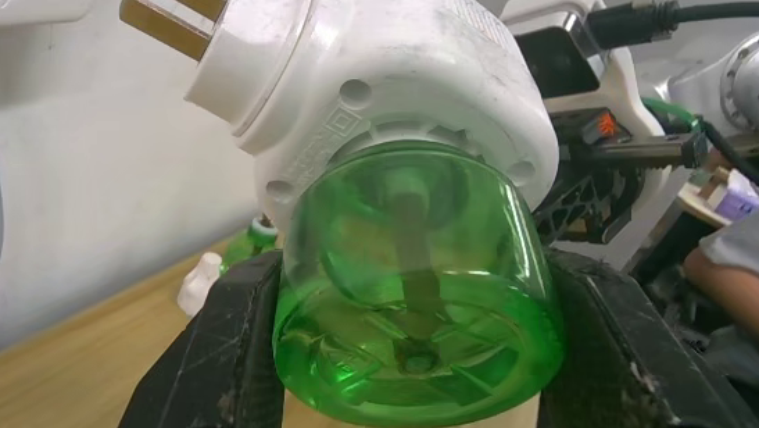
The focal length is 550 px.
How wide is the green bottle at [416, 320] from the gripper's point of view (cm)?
Looks like 3.9cm.

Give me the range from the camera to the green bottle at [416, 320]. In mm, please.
76mm from the camera.

